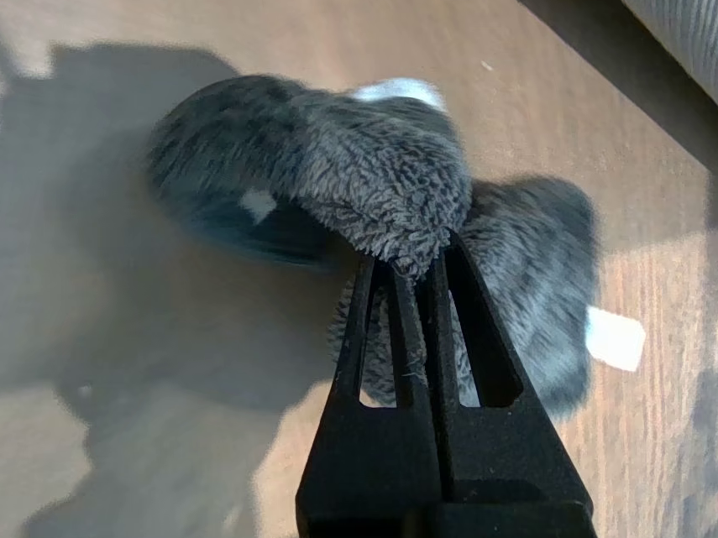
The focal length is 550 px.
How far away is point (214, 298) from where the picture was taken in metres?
0.185

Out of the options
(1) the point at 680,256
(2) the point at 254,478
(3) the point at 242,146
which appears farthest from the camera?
(1) the point at 680,256

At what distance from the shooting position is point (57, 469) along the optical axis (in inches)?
6.91

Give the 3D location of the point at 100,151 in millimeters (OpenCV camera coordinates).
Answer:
(-77, -35, 165)

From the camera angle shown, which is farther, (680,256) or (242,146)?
(680,256)

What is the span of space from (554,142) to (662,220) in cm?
8.5

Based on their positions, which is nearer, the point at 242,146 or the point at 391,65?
the point at 242,146

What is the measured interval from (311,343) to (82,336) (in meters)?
0.074

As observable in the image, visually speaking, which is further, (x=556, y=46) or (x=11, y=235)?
(x=556, y=46)

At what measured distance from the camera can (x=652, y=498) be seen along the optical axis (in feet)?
1.022

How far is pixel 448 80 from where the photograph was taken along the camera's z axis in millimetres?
213

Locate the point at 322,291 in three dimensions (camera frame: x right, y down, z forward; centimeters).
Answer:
(-1.3, 0.8, 19.7)

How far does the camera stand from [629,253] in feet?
0.904

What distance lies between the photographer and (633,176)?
0.871ft

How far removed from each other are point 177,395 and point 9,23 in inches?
4.73

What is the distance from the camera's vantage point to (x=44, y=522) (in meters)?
0.175

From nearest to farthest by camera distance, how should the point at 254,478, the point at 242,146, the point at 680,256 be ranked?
the point at 242,146 → the point at 254,478 → the point at 680,256

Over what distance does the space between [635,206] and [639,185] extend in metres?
0.010

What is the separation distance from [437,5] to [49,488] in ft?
0.700

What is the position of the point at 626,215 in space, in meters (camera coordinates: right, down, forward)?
(0.133, -0.027, 0.269)

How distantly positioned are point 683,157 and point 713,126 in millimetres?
28

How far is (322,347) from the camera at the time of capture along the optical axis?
201 mm

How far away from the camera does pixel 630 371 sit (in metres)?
0.289
